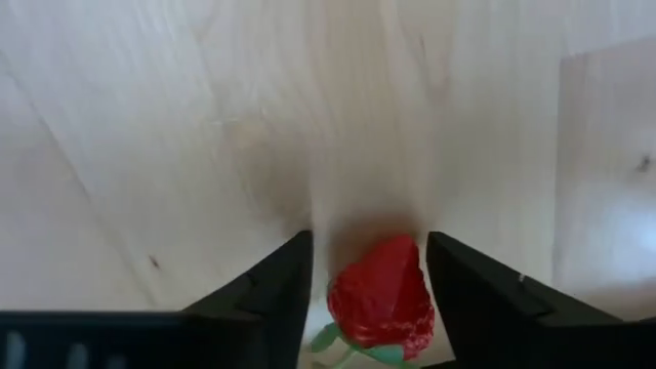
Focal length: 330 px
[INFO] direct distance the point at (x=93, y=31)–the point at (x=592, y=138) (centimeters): 13.7
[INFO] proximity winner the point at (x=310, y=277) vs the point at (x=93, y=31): point at (x=93, y=31)
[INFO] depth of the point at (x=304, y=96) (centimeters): 8.7
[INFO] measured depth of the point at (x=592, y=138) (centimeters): 9.8
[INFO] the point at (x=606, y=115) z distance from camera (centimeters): 9.6
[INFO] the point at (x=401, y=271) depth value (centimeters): 9.3
